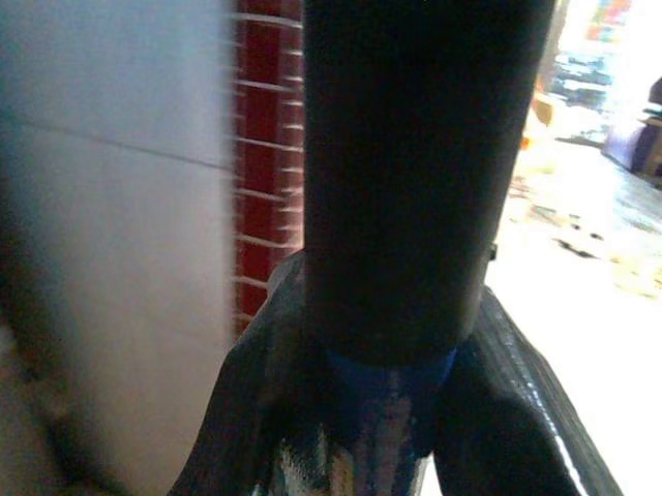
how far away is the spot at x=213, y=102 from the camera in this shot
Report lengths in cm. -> 36.5 cm
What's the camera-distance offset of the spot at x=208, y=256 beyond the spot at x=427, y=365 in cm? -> 38.4 cm
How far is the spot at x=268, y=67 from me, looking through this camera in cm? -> 33.5 cm
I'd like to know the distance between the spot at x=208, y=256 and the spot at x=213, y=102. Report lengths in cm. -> 16.0 cm
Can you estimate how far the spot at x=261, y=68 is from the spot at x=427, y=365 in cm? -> 32.7 cm
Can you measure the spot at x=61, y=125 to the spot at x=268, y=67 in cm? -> 26.2 cm
